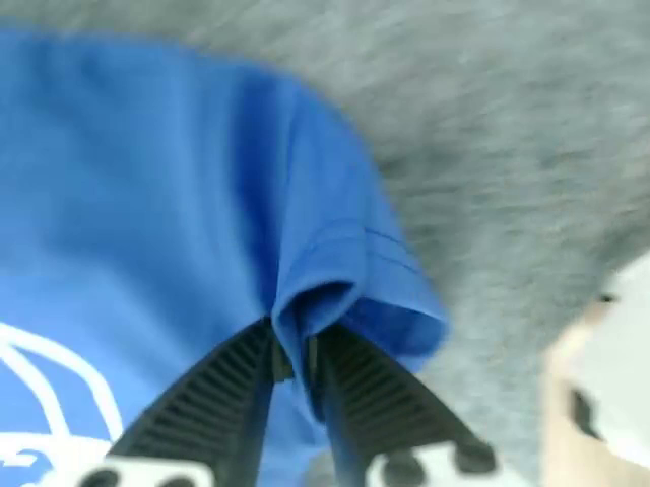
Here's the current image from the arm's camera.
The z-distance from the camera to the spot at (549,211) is 14.6 centimetres.
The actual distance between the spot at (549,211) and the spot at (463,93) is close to 4.6 centimetres.
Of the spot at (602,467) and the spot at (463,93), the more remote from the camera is the spot at (602,467).
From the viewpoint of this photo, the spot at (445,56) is 13.8 centimetres away.
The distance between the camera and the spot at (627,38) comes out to 13.2 centimetres.
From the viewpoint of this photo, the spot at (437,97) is 14.2 centimetres away.
